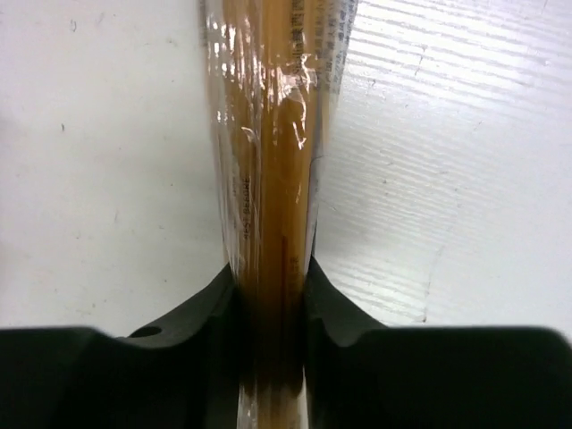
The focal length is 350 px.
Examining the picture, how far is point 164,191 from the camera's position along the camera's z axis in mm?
159

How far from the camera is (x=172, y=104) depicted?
14.6 cm

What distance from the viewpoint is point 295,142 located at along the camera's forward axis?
9.7 centimetres

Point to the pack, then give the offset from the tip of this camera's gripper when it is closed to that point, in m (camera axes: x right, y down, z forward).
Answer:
(268, 161), offset (0.000, -0.035, -0.052)

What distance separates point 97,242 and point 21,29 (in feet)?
0.311

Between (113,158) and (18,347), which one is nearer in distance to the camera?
(18,347)

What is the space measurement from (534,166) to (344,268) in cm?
8.7

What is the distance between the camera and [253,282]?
0.344ft

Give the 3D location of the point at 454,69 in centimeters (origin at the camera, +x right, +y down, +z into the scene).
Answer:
(6.3, -5.6, 13.2)

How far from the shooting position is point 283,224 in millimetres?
101

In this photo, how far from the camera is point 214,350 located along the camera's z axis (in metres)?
0.076

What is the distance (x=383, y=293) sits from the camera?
0.164 metres

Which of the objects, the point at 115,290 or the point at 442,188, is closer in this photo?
the point at 442,188

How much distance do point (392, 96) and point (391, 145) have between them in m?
0.019

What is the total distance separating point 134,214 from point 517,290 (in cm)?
17.8

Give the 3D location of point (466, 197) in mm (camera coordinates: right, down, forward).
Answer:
(75, -8, 146)

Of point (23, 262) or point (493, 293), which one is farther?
point (23, 262)

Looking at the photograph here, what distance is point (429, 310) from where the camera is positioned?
16.5cm
